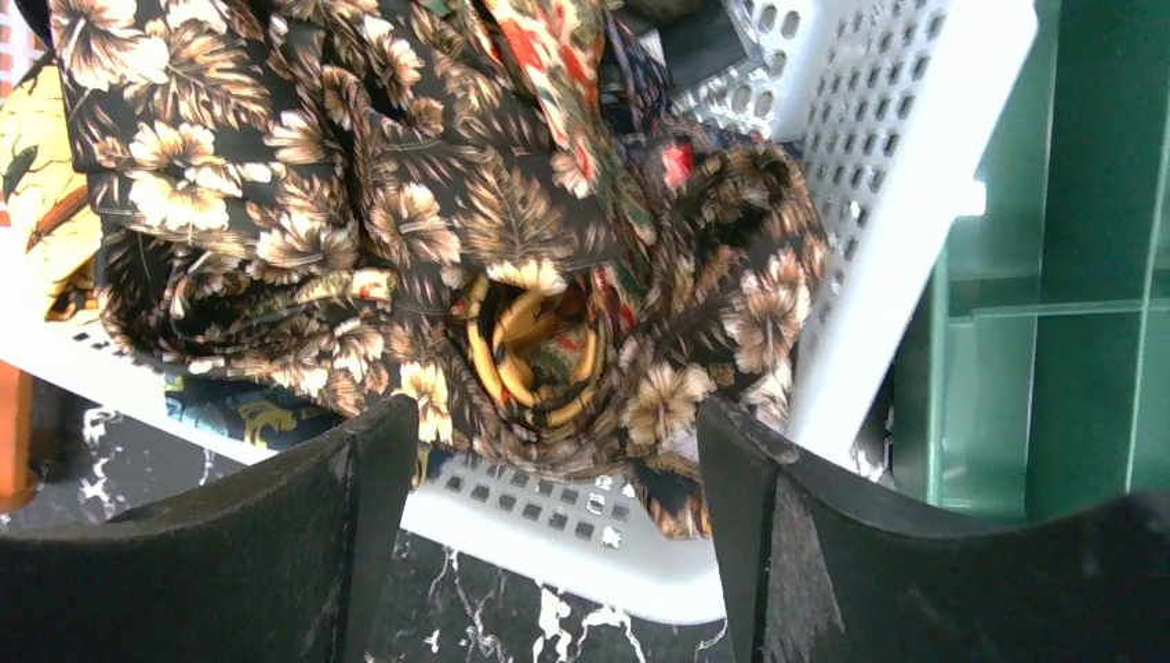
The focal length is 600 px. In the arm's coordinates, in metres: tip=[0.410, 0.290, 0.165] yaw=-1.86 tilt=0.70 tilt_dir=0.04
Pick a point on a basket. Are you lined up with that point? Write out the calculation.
Basket: at (883, 207)
Going straight down, the gripper lands at: (578, 382)
Gap right in the picture ≈ 0.080 m
Gap up in the picture ≈ 0.049 m
Picture right, in the arm's axes = (cos(yaw), sin(yaw)) = (cos(-1.86), sin(-1.86)) = (-0.285, -0.958)
Picture up, in the arm's axes = (-sin(yaw), cos(yaw)) = (0.958, -0.285)
Move = gap right * picture right + gap up * picture up = 0.080 * (-0.285, -0.958) + 0.049 * (0.958, -0.285) = (0.024, -0.091) m
New position = tip + move = (0.410, 0.290) + (0.024, -0.091) = (0.434, 0.199) m
Length of the move = sqrt(0.024^2 + (-0.091)^2) = 0.094 m
Lined up (within 0.02 m)? 0.094 >= 0.02, so no
